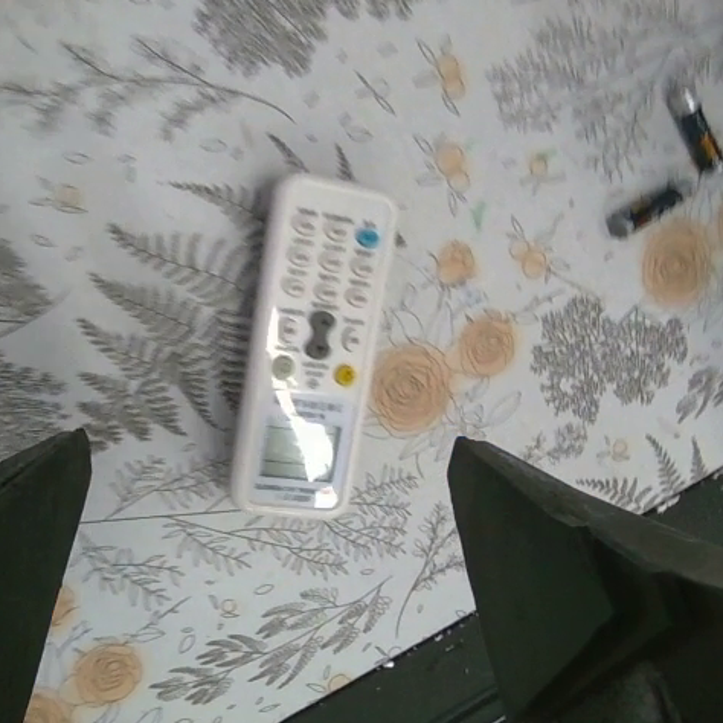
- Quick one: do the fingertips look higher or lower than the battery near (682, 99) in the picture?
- Lower
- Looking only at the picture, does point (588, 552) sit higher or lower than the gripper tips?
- Lower
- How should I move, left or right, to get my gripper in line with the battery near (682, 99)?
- Right
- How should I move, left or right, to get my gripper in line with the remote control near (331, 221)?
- Right
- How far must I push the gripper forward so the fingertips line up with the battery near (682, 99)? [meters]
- 0.206 meters
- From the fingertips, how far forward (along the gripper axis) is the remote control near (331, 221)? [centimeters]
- 11.9 centimeters
